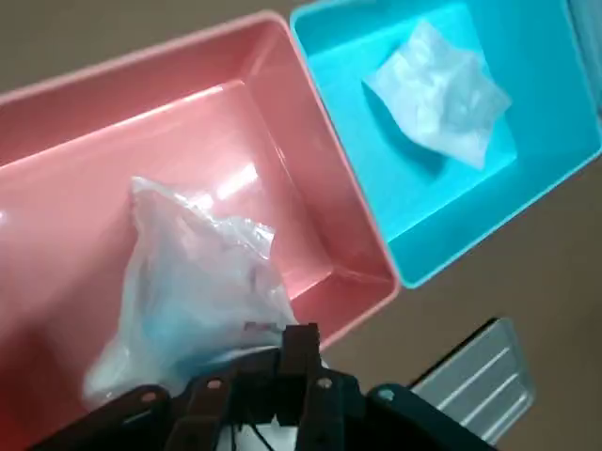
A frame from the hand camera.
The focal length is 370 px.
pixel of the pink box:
(56, 131)
